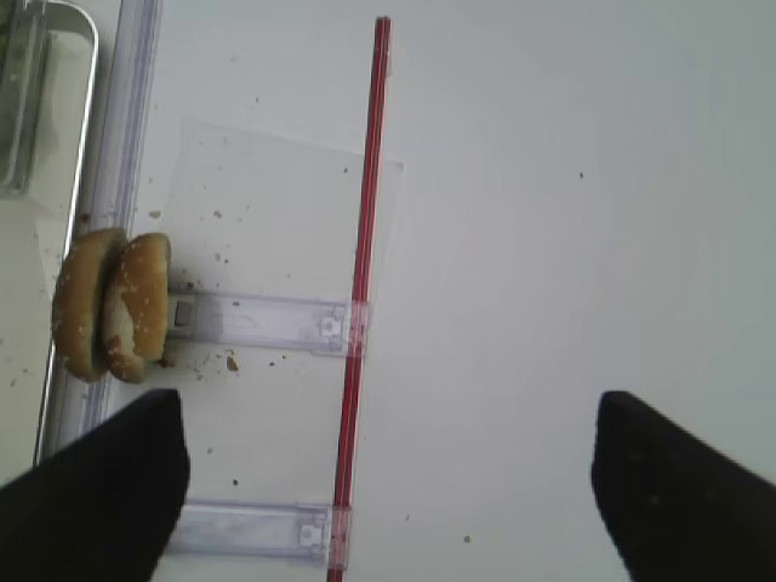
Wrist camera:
Along the approach vector, what's the offset from the TCP to the bun halves at pixel (112, 306) in cm? Number only.
=> 19.1
quick check: the bun halves at pixel (112, 306) left or right of the tool tip
=> left
